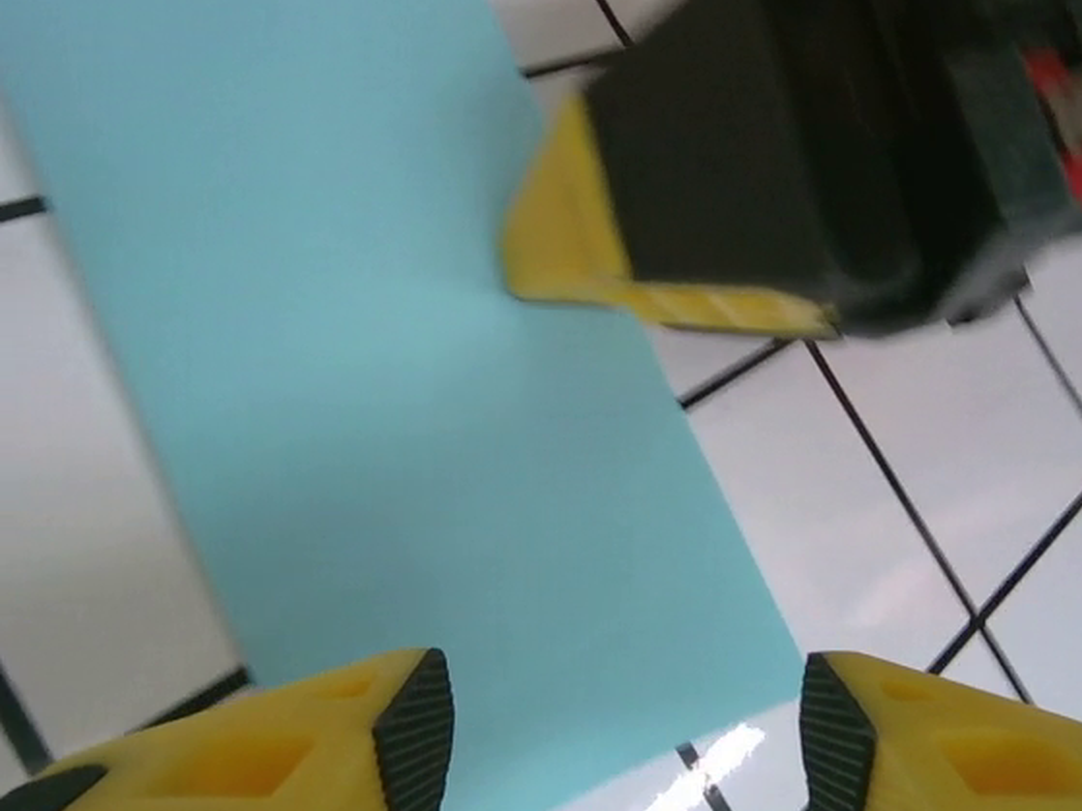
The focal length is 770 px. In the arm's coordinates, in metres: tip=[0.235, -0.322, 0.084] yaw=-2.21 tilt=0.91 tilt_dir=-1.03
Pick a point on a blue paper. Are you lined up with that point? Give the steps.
Blue paper: at (281, 132)
Where the gripper would land if lowered straight down: (466, 686)
Error right in the picture ≈ -0.053 m
Error up in the picture ≈ 0.116 m
Picture right, in the arm's axes = (cos(yaw), sin(yaw)) = (cos(-2.21), sin(-2.21)) = (-0.597, -0.803)
Picture up, in the arm's axes = (-sin(yaw), cos(yaw)) = (0.803, -0.597)
Move = error right · picture right + error up · picture up = -0.053 · (-0.597, -0.803) + 0.116 · (0.803, -0.597) = (0.125, -0.027) m
New position = tip + move = (0.235, -0.322) + (0.125, -0.027) = (0.360, -0.349) m
Distance to move = √(0.125² + (-0.027)²) = 0.128 m
Lined up (within 0.02 m)? 0.128 ≥ 0.02, so no
